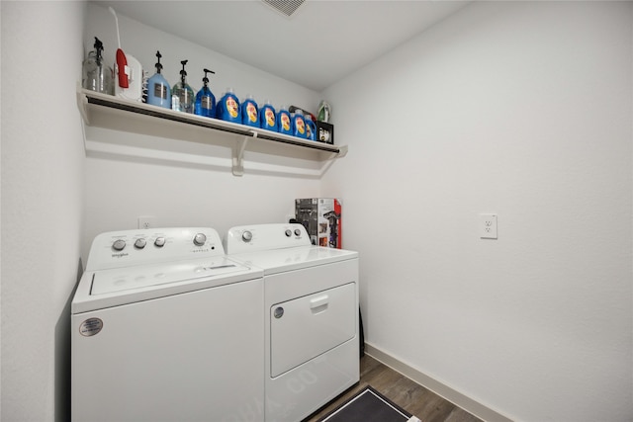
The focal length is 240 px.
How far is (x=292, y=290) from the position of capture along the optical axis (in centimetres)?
125

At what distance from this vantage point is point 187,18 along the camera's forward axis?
4.90ft

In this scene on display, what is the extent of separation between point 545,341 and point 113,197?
2.45 m

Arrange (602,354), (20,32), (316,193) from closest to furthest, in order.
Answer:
(20,32), (602,354), (316,193)

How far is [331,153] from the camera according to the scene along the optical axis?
2.27 meters

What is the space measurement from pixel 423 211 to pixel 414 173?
28cm

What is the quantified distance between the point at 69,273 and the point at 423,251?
182 cm

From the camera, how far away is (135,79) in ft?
4.26

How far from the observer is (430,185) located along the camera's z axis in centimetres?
157

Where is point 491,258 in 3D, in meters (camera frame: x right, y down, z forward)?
(0.96, 0.26, 1.31)

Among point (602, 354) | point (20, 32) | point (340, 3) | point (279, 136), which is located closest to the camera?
point (20, 32)

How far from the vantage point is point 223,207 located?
1.82 m

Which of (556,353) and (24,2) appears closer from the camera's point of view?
(24,2)

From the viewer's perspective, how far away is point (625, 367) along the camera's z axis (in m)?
0.96

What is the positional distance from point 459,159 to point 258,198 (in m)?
1.48

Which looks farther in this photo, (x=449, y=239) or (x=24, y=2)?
(x=449, y=239)

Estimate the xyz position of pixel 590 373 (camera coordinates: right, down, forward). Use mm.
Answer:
(1195, 706, 1035)

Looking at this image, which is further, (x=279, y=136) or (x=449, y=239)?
(x=279, y=136)

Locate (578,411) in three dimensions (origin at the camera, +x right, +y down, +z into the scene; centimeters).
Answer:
(116, 89, 106)

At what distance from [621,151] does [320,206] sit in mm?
1605

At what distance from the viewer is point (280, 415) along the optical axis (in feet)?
3.92

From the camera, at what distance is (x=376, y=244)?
190cm

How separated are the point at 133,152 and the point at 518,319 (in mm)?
2403
